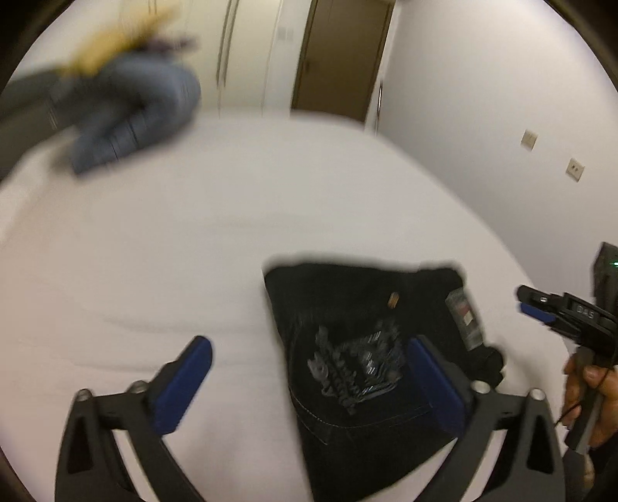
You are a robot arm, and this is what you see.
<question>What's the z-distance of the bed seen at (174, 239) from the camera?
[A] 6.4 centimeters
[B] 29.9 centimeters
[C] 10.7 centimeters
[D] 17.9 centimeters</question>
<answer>B</answer>
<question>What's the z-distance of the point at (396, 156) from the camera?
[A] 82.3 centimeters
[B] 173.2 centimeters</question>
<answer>A</answer>
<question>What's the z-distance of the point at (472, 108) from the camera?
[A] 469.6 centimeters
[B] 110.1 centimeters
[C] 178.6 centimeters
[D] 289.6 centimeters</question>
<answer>B</answer>
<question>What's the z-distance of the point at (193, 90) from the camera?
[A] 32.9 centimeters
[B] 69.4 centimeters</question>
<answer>B</answer>
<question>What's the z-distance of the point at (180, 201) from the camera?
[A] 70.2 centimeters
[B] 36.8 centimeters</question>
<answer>B</answer>
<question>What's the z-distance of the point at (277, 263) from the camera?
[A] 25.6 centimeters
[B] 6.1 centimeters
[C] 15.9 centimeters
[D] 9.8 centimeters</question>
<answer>A</answer>
